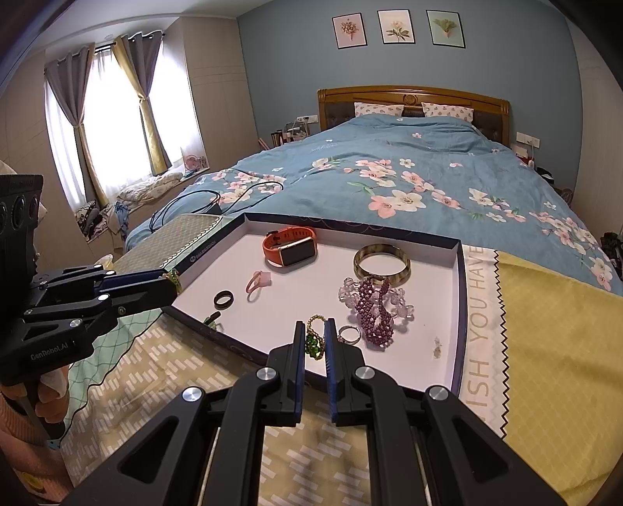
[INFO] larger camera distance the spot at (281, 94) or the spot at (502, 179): the spot at (281, 94)
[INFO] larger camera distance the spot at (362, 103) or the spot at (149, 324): the spot at (362, 103)
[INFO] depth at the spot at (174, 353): 0.194 m
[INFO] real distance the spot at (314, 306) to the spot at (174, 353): 0.146 m
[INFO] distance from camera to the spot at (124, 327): 0.221 m
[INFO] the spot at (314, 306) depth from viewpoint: 0.223 m
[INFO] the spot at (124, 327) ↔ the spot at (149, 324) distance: 0.045 m
